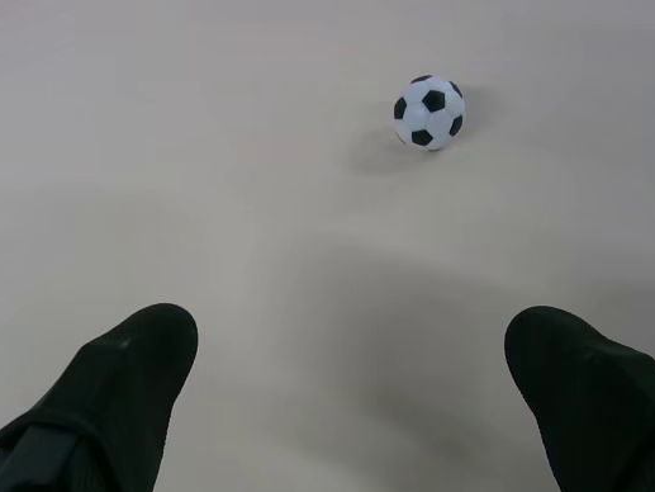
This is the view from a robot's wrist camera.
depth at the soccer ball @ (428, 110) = 6.2in.
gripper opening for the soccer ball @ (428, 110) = 0.9in.
